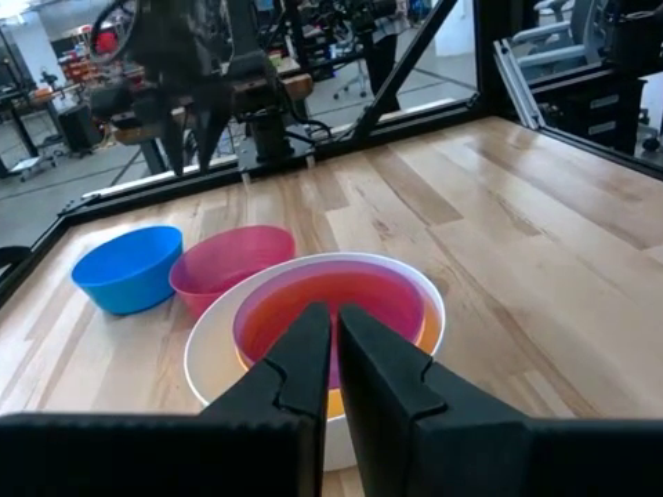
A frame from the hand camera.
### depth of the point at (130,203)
Roughly 789 mm.

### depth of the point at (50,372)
Roughly 400 mm.

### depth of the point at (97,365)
Roughly 393 mm.

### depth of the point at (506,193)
Roughly 511 mm.

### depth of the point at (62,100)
Roughly 3637 mm.

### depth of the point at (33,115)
Roughly 3759 mm.

